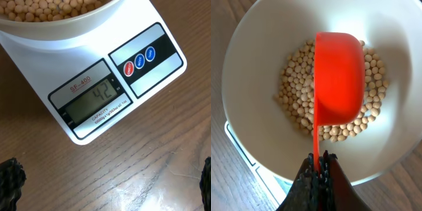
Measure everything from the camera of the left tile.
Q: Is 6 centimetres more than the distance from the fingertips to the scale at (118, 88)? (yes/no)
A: No
